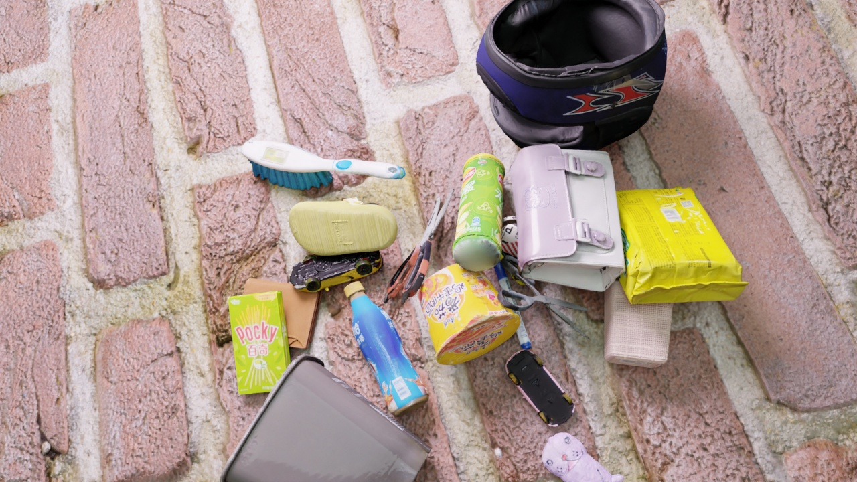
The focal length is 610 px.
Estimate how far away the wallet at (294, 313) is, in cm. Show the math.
Opposite edges: (243, 293), (317, 309)
Physical size parallel to the image plane ≈ 12.6 cm
Size in pixels = √((317 - 243)² + (309 - 293)²) = 76 px
Depth = focal length · physical size / size in pixels = 610 · 12.6 / 76 = 101.1 cm
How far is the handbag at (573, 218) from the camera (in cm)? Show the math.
Opposite edges: (566, 149), (566, 286)
Physical size parallel to the image plane ≈ 19.9 cm
Size in pixels = 286 - 149 = 137 px
Depth = focal length · physical size / size in pixels = 610 · 19.9 / 137 = 88.6 cm
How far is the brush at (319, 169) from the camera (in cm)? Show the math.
Opposite edges: (241, 147), (402, 178)
Physical size parallel to the image plane ≈ 27.9 cm
Size in pixels = √((402 - 241)² + (178 - 147)²) = 164 px
Depth = focal length · physical size / size in pixels = 610 · 27.9 / 164 = 103.8 cm
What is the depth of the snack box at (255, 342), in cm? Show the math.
Opposite edges: (255, 293), (266, 392)
Physical size parallel to the image plane ≈ 15.8 cm
Size in pixels = √((266 - 255)² + (392 - 293)²) = 100 px
Depth = focal length · physical size / size in pixels = 610 · 15.8 / 100 = 96.4 cm
